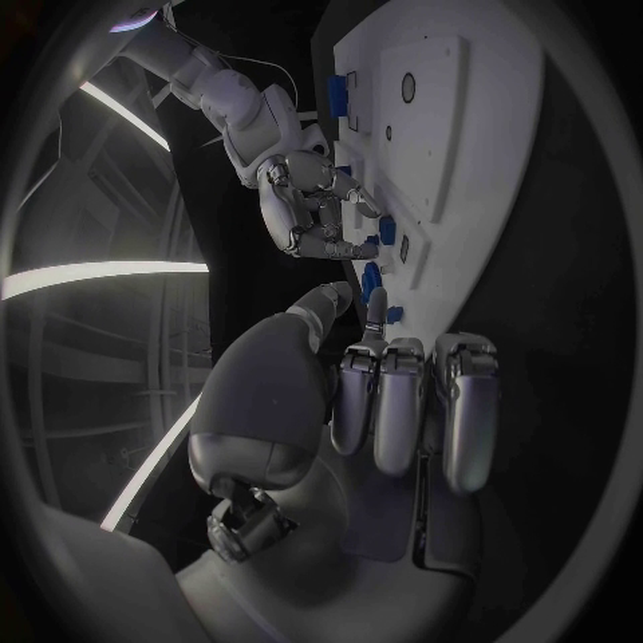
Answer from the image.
depth from camera for point (432, 169)
No need to be exact. Spell it out.
ten centimetres

The blue peg at (371, 280) is less than 10 centimetres from camera, true? Reply YES or NO.
NO

Estimate the camera's range to point (196, 157). No need to be exact. Spell it out.
eighty-eight centimetres

What's the 3D distance point (432, 169) to the blue peg at (371, 280)? No need to be exact. Spell it out.
seventeen centimetres

